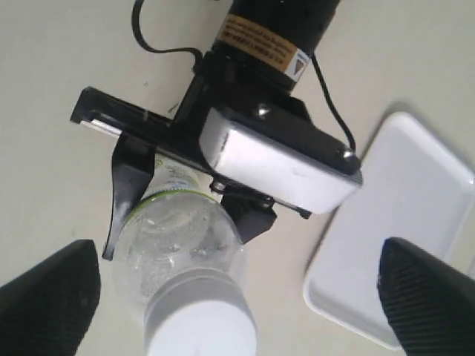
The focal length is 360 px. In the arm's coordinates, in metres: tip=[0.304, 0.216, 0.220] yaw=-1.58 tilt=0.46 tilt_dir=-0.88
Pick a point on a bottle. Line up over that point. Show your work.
Bottle: pixel (179, 262)
Going straight down, the gripper lands at: (195, 227)
Offset right in the image: about -0.010 m
Offset up in the image: about -0.012 m
Image right, in the arm's axes = (cos(yaw), sin(yaw)) = (cos(-1.58), sin(-1.58)) = (-0.009, -1.000)
Image up, in the arm's axes = (-sin(yaw), cos(yaw)) = (1.000, -0.009)
Move = offset right * image right + offset up * image up = -0.010 * (-0.009, -1.000) + (-0.012) * (1.000, -0.009) = (-0.012, 0.010) m
Goal = tip + move = (0.304, 0.216) + (-0.012, 0.010) = (0.292, 0.226) m
Length of the move = sqrt((-0.012)^2 + 0.010^2) = 0.016 m
Lined up already (within 0.02 m)? 0.016 < 0.02, so yes
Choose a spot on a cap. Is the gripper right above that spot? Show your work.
Cap: pixel (198, 315)
Going straight down, the gripper lands at: (195, 227)
Offset right in the image: about -0.012 m
Offset up in the image: about -0.018 m
Image right, in the arm's axes = (cos(yaw), sin(yaw)) = (cos(-1.58), sin(-1.58)) = (-0.009, -1.000)
Image up, in the arm's axes = (-sin(yaw), cos(yaw)) = (1.000, -0.009)
Move = offset right * image right + offset up * image up = -0.012 * (-0.009, -1.000) + (-0.018) * (1.000, -0.009) = (-0.018, 0.012) m
Goal = tip + move = (0.304, 0.216) + (-0.018, 0.012) = (0.286, 0.228) m
Length of the move = sqrt((-0.018)^2 + 0.012^2) = 0.022 m
Lined up (within 0.02 m)? 0.022 >= 0.02, so no
